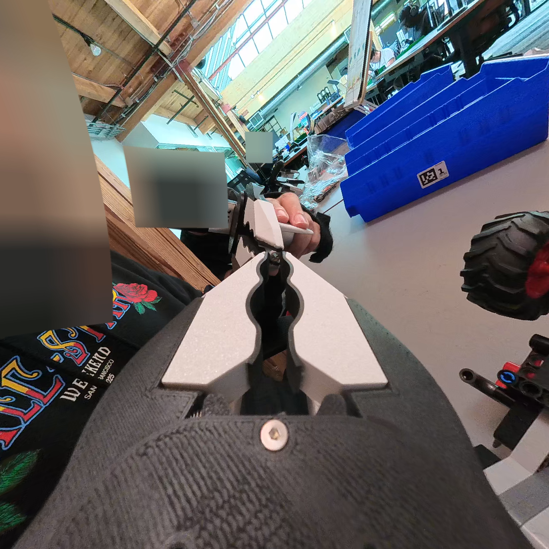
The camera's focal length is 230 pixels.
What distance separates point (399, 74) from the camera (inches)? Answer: 114.5 inches
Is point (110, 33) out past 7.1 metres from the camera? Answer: no
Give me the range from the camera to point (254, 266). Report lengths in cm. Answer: 11.5 centimetres
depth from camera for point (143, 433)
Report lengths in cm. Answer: 5.3 centimetres
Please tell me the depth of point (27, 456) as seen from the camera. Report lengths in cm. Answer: 14.4 centimetres
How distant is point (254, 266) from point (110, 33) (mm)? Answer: 5125 millimetres
